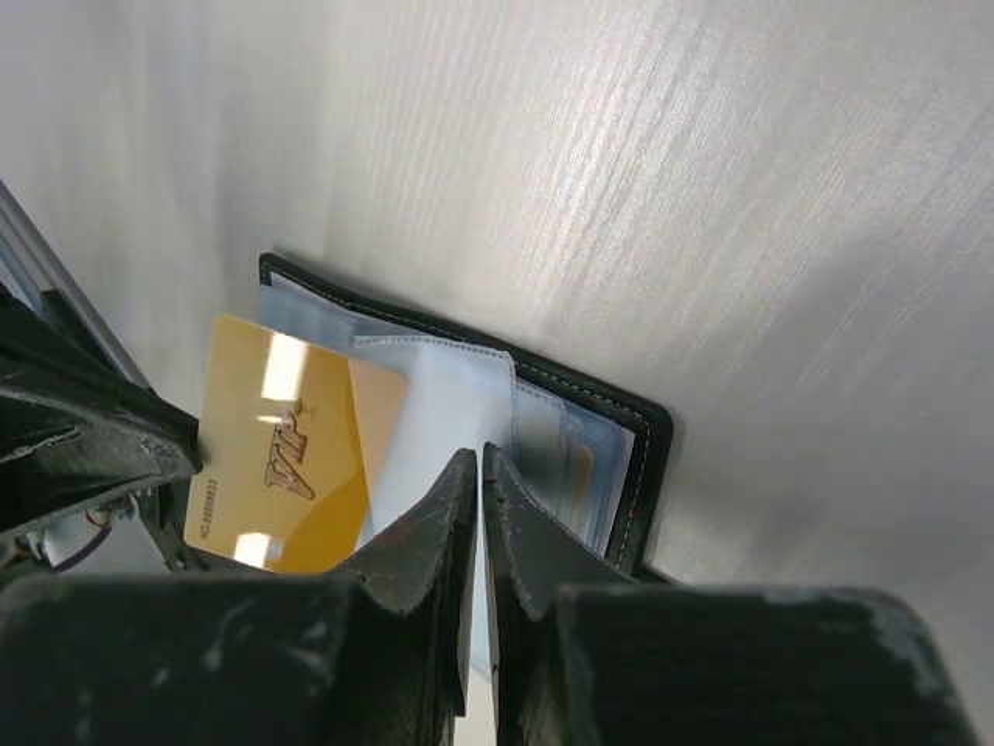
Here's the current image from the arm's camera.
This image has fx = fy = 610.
If this photo were cut into a left photo and a right photo, which one, right or left, would the orange-yellow credit card at <298, 418> mostly fit into?
left
If the camera swivels sideways, in which direction, right or left, does the orange-yellow credit card at <298, 418> get centred before it is lost?
left
